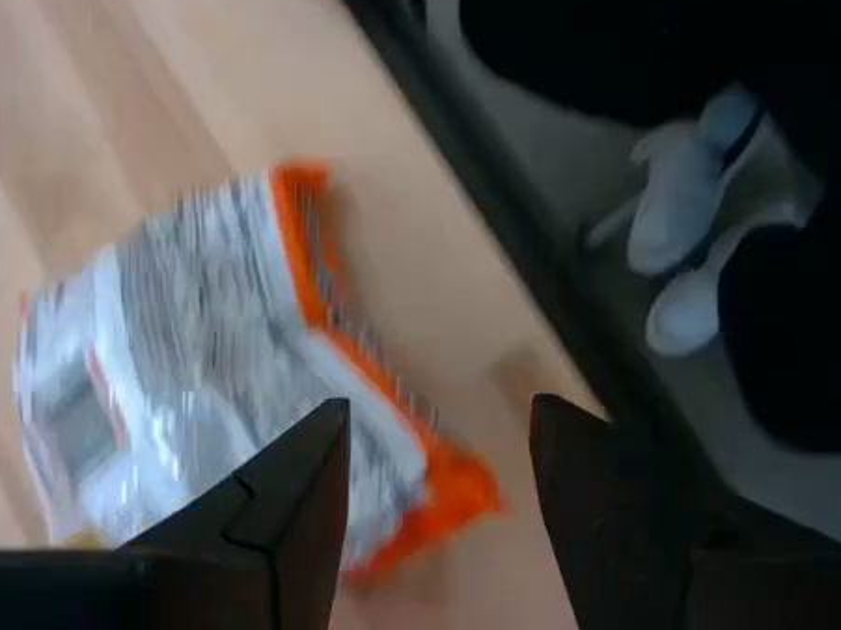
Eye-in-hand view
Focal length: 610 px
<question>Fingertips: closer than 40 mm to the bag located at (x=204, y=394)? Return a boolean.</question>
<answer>false</answer>
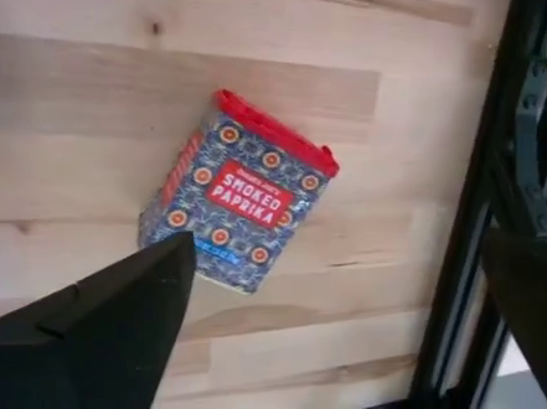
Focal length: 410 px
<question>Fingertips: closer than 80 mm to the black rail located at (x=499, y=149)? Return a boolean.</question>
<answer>false</answer>
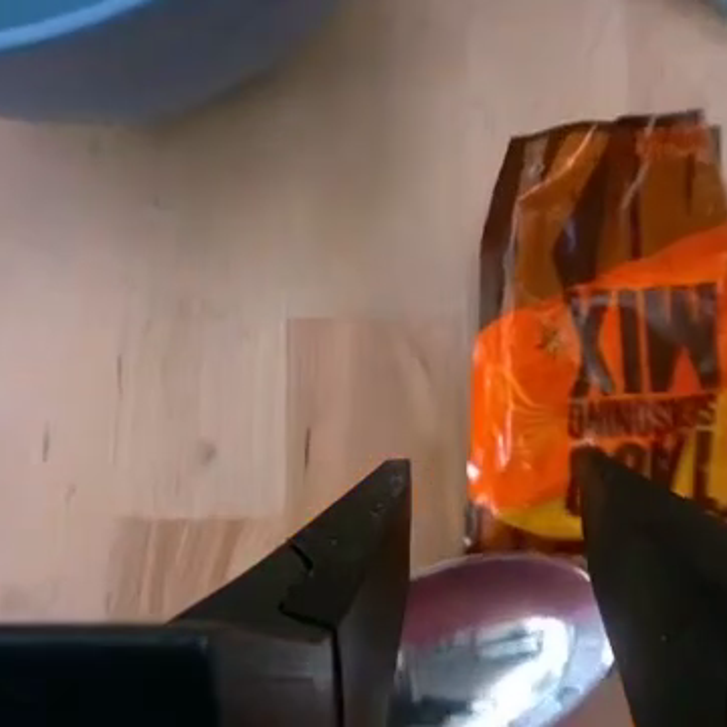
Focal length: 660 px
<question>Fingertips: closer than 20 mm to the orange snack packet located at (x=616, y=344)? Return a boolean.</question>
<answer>false</answer>
